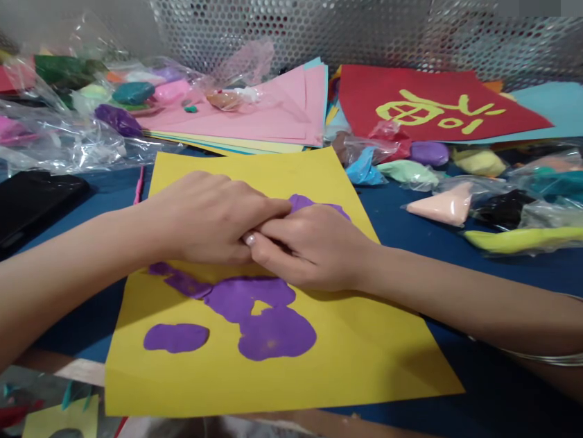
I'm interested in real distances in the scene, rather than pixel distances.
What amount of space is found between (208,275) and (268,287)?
0.159 ft

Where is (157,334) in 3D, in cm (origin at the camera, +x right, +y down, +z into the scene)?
(-8.7, 10.1, 12.5)

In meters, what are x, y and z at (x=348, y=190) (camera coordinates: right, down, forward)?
(0.056, -0.038, 0.247)

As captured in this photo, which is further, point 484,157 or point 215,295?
point 484,157

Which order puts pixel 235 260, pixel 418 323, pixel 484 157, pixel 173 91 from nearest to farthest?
pixel 235 260
pixel 418 323
pixel 484 157
pixel 173 91

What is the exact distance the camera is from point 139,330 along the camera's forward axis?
124 mm

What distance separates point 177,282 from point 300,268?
0.098 meters

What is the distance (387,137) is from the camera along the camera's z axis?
30.2cm

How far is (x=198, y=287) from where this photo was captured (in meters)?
0.152

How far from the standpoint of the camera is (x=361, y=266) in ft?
0.484

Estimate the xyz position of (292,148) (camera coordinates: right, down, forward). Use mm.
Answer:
(-2, -119, 299)

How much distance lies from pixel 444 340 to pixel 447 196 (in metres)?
0.164

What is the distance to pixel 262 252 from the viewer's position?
0.129m

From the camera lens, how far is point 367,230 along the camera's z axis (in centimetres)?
22.1

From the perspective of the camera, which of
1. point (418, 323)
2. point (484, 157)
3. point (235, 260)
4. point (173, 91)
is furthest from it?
point (173, 91)

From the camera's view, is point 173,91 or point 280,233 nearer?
point 280,233

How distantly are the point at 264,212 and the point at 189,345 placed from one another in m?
0.123

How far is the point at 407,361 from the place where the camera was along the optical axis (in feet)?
0.487

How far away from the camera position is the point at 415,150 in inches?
12.46

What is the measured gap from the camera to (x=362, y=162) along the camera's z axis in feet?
0.883

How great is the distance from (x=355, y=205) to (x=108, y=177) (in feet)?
0.902
